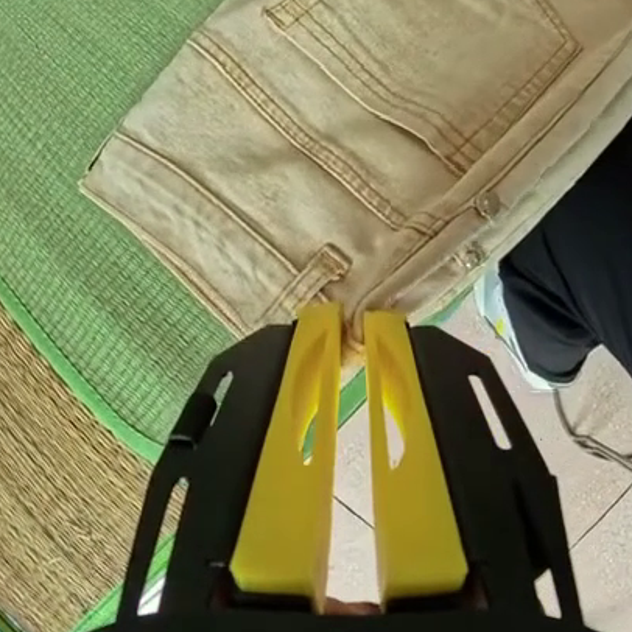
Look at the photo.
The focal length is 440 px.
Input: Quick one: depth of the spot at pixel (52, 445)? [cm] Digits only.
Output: 33.8
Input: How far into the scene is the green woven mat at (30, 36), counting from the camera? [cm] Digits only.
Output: 32.2
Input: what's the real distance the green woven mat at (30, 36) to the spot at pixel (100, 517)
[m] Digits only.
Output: 0.447
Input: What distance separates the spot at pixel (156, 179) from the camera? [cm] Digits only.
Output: 29.0
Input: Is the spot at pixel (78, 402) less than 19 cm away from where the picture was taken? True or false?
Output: False.
